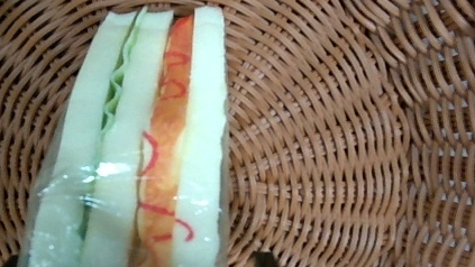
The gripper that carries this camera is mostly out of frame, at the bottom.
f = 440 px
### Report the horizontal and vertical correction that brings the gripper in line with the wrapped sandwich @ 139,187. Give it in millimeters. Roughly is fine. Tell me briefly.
About 6 mm to the left and 41 mm up.

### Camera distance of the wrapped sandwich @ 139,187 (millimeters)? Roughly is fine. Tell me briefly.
Around 121 mm.

